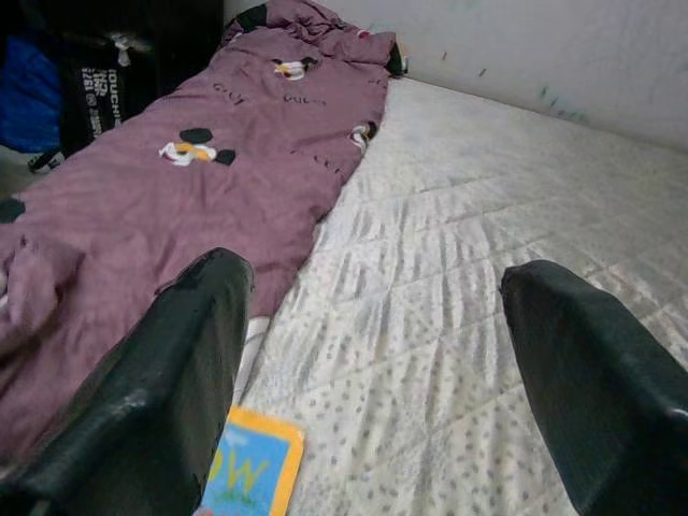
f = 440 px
Prompt: What's the depth of the spot at [564, 114] in this frame, in m? Roughly is fine. Just the number.
Response: 1.30

Prompt: distance the spot at [77, 158] and the spot at [347, 442]
(Unit: m) Roughly is fine. Just the number.
Response: 0.60

Prompt: need distance the spot at [62, 377] to the spot at [405, 88]
(Unit: m) Roughly is fine. Just the number.
Response: 1.12

